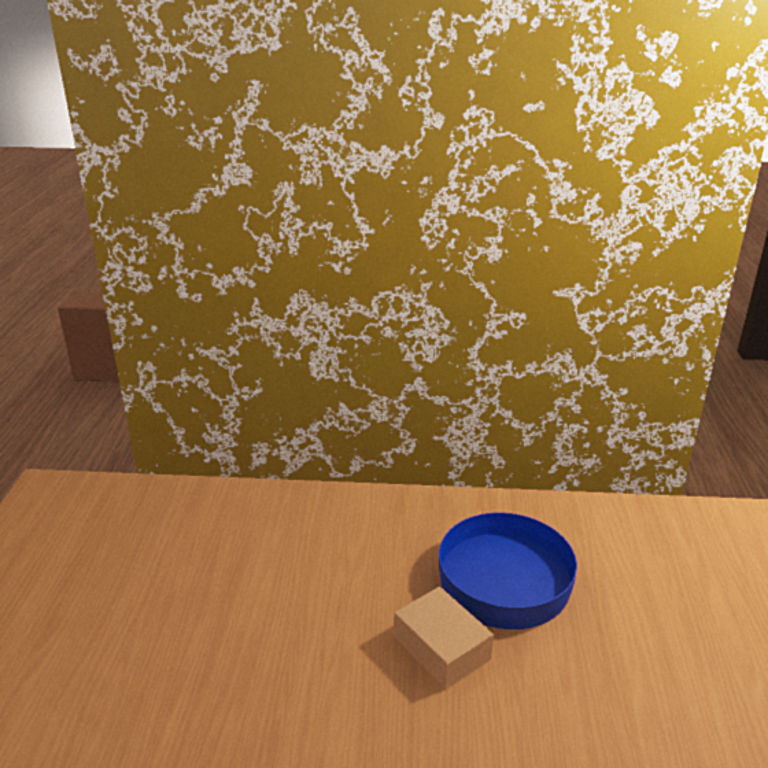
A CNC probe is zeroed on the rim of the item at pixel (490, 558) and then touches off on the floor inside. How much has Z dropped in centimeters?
3 centimeters.
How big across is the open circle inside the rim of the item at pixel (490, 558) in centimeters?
14 centimeters.
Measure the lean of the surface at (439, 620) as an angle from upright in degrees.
90 deg.
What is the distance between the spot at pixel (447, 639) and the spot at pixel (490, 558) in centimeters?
16 centimeters.
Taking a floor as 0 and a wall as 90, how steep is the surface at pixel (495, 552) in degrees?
0 deg.
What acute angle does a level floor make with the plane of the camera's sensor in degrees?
59 deg.
